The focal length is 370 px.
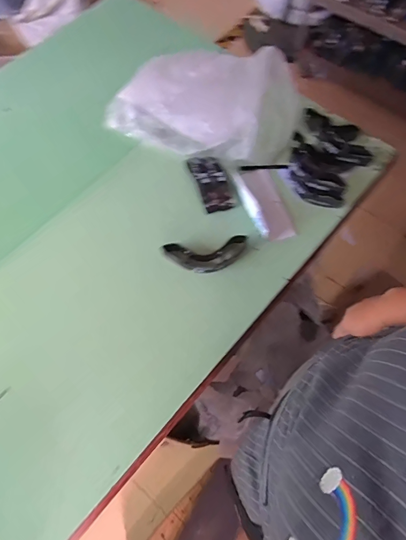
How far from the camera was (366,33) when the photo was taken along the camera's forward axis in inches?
66.31

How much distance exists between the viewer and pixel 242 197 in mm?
871

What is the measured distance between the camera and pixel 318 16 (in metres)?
1.71

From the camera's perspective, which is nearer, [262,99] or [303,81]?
[262,99]

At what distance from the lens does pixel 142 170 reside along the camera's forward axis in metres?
0.94

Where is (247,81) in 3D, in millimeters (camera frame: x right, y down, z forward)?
(108, -461, 898)

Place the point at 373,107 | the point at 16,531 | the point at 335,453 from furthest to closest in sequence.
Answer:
the point at 373,107, the point at 16,531, the point at 335,453

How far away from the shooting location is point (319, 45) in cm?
197.1

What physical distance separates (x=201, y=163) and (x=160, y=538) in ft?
3.73

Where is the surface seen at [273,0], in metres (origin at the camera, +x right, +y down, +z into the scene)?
(0.377, -1.447, 1.969)

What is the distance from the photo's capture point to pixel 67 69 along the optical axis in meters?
1.04

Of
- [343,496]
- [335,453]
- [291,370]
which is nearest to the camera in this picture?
[343,496]

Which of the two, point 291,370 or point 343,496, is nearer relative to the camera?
point 343,496

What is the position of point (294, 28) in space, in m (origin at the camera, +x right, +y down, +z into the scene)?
(0.479, -1.260, 1.916)

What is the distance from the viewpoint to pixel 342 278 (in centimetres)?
158.1

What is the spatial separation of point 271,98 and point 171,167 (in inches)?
12.28

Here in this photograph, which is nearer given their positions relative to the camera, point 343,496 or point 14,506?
point 343,496

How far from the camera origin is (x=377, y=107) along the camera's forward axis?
1.99m

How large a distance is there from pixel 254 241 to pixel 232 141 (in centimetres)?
24.5

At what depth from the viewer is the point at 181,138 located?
932 millimetres

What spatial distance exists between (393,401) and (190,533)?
1.18 metres

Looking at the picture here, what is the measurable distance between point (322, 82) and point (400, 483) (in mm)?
2272

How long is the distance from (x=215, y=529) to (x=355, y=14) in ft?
6.82
